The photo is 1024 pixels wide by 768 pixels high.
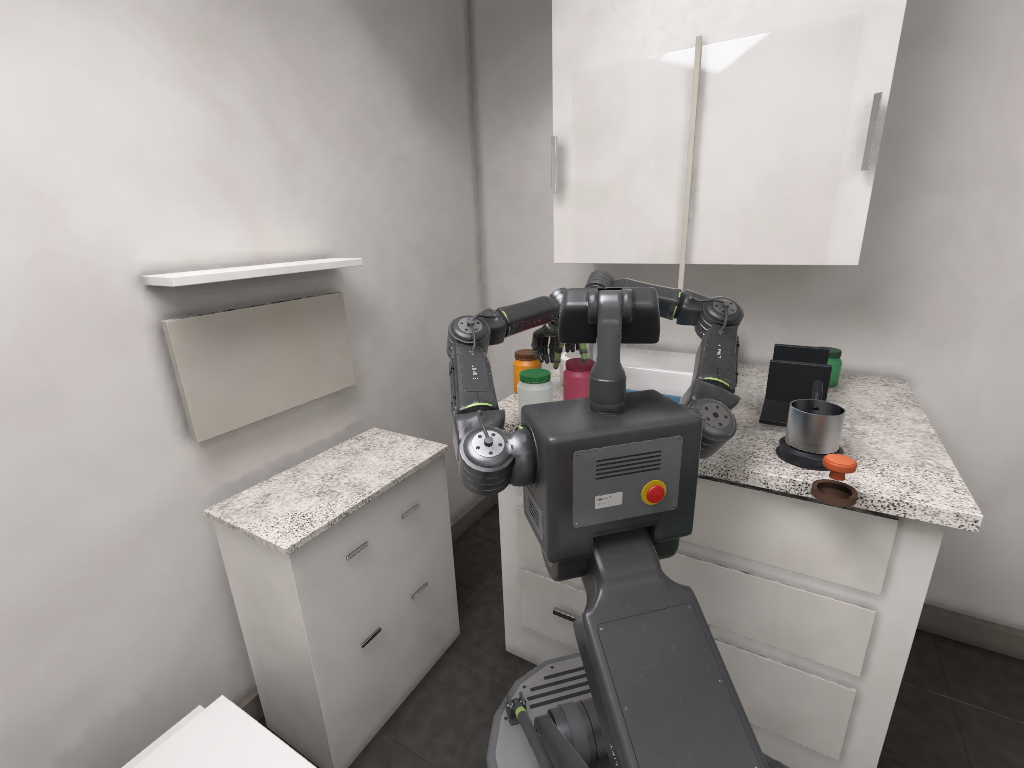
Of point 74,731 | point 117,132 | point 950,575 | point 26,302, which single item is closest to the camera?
point 26,302

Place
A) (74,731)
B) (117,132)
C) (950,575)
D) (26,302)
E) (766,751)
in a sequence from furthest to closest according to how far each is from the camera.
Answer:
(950,575) > (766,751) > (74,731) > (117,132) > (26,302)

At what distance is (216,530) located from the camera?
3.960 feet

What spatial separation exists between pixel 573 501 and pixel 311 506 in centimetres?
72.0

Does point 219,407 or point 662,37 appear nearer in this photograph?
point 219,407

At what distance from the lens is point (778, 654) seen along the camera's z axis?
3.770 feet

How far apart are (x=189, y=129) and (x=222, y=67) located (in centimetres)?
18.3

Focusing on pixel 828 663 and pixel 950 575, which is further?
pixel 950 575

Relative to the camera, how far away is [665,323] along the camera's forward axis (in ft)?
6.04

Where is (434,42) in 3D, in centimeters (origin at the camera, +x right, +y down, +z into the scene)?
(-28.0, -123.5, 174.8)

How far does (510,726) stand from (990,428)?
1615 mm

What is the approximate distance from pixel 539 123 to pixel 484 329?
1225mm

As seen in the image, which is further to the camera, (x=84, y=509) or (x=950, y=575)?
(x=950, y=575)

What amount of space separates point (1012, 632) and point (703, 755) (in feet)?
5.21

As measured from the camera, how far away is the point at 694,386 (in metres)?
0.97

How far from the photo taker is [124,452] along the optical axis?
108.2 cm

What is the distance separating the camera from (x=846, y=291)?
5.012 ft

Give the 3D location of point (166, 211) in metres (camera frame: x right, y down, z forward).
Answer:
(-0.780, -0.389, 1.091)

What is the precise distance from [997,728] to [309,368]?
7.194ft

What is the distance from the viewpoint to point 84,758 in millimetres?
1092

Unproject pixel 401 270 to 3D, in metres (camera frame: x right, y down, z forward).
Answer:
(-0.401, -0.412, 1.754)

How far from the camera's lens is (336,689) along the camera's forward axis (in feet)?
4.04

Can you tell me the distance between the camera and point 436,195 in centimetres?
186.4
